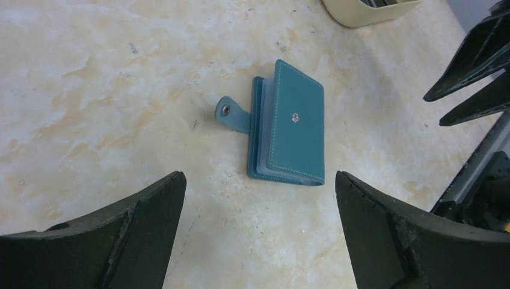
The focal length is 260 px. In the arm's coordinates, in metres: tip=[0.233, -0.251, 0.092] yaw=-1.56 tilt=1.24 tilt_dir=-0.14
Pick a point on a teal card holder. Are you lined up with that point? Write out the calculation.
Teal card holder: pixel (282, 126)
Where the gripper would land if lowered straight down: (220, 196)
Error right in the picture: about 0.042 m
Error up in the picture: about 0.059 m
Picture right, in the arm's axes = (cos(yaw), sin(yaw)) = (cos(-1.56), sin(-1.56)) = (0.011, -1.000)
Picture up, in the arm's axes = (-sin(yaw), cos(yaw)) = (1.000, 0.011)
Move = error right * picture right + error up * picture up = 0.042 * (0.011, -1.000) + 0.059 * (1.000, 0.011) = (0.059, -0.041) m
New position = tip + move = (0.233, -0.251) + (0.059, -0.041) = (0.292, -0.292) m
Length of the move = sqrt(0.059^2 + (-0.041)^2) = 0.072 m
Lined up (within 0.02 m)? 0.072 >= 0.02, so no
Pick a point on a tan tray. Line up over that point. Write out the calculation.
Tan tray: pixel (351, 12)
Where the gripper would land if lowered straight down: (220, 196)
Error right in the picture: about 0.147 m
Error up in the picture: about 0.233 m
Picture right, in the arm's axes = (cos(yaw), sin(yaw)) = (cos(-1.56), sin(-1.56)) = (0.011, -1.000)
Picture up, in the arm's axes = (-sin(yaw), cos(yaw)) = (1.000, 0.011)
Move = error right * picture right + error up * picture up = 0.147 * (0.011, -1.000) + 0.233 * (1.000, 0.011) = (0.235, -0.144) m
New position = tip + move = (0.233, -0.251) + (0.235, -0.144) = (0.468, -0.395) m
Length of the move = sqrt(0.235^2 + (-0.144)^2) = 0.276 m
Lined up already (within 0.02 m)? 0.276 >= 0.02, so no
